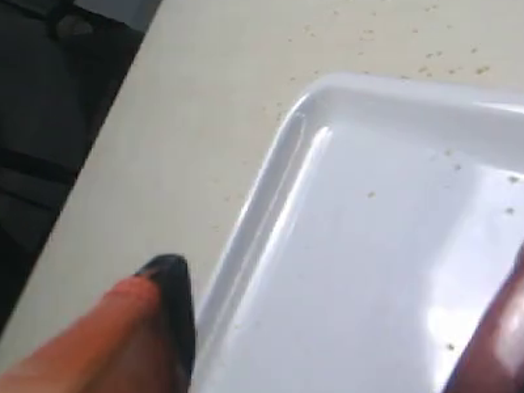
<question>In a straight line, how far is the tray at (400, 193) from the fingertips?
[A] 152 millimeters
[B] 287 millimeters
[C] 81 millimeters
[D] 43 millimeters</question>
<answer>[C]</answer>
